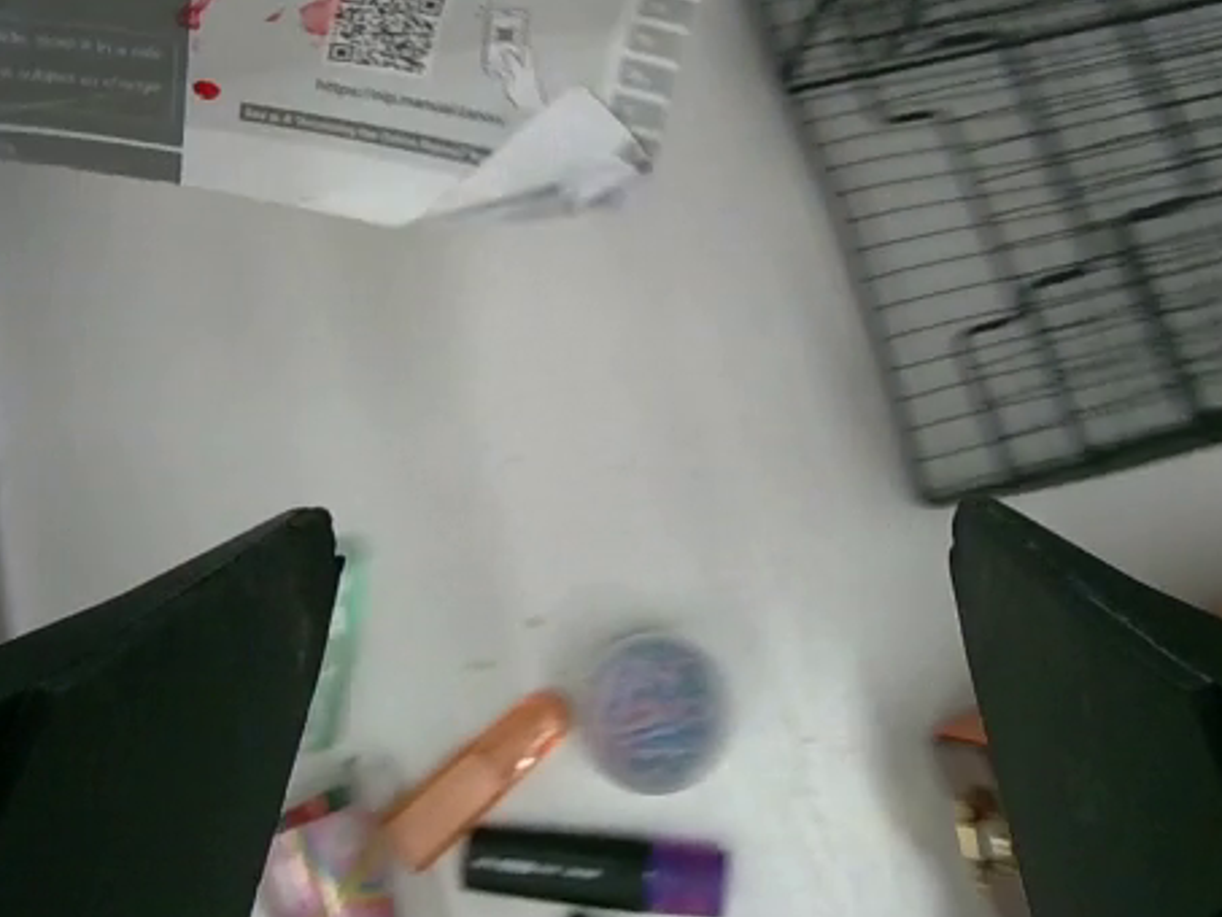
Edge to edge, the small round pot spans 2.2 inches.
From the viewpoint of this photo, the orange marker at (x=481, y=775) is 16.7 inches away.
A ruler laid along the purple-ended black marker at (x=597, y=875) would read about 4.1 inches.
